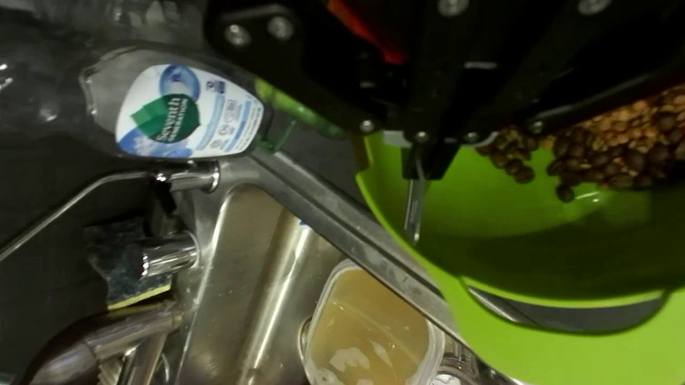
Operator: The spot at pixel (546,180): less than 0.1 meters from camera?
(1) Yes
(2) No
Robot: 2
